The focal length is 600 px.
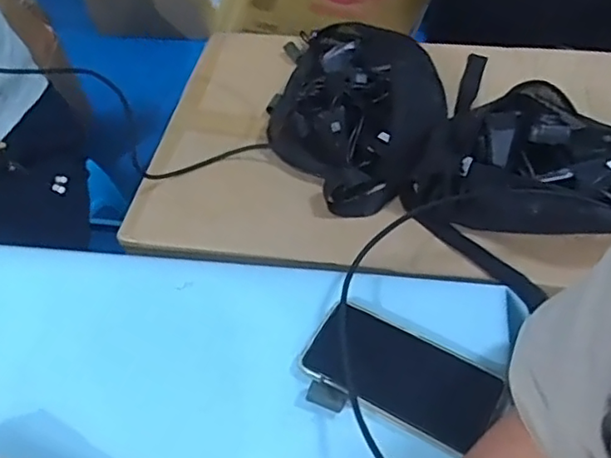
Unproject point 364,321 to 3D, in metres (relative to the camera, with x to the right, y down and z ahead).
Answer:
(0.054, 0.084, 0.542)

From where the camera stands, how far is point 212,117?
2.658 ft

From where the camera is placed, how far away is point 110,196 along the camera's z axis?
4.136 feet

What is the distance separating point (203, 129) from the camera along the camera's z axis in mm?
804

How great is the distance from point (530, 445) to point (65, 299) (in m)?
0.440

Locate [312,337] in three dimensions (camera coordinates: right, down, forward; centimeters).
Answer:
(0.7, 9.7, 53.1)

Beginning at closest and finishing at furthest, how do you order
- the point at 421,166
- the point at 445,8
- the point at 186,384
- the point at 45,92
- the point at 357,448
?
1. the point at 357,448
2. the point at 186,384
3. the point at 421,166
4. the point at 45,92
5. the point at 445,8

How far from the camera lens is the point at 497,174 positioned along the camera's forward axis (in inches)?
24.64

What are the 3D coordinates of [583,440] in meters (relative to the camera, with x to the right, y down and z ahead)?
(0.182, 0.138, 0.390)

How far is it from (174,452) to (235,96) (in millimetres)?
490

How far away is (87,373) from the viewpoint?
0.544 m

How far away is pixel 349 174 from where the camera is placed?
2.253 feet

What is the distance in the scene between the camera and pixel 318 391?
1.649 ft

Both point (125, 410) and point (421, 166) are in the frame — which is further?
point (421, 166)

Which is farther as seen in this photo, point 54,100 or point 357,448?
point 54,100

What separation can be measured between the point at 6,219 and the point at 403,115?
583 millimetres

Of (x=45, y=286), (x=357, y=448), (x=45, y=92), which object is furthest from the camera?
(x=45, y=92)

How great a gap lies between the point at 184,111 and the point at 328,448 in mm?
505

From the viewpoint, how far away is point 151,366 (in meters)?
0.546

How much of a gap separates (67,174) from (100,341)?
48.8cm

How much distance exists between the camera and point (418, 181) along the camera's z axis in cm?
67.4

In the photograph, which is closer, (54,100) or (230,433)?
(230,433)

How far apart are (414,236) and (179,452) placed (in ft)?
1.063
